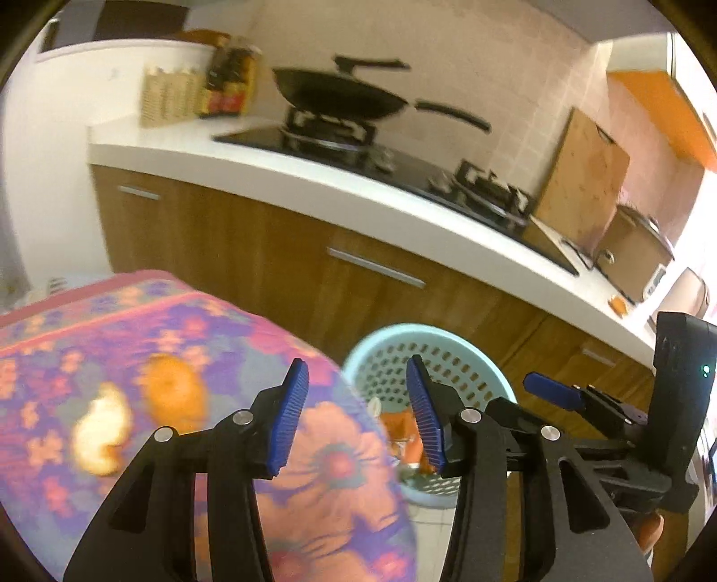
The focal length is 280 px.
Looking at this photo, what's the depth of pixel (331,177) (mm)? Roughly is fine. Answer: 345 mm.
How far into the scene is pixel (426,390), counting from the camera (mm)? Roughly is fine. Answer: 92 mm.
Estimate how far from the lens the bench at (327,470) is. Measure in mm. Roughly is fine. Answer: 176 mm.
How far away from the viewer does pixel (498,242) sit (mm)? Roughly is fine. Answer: 354 mm.
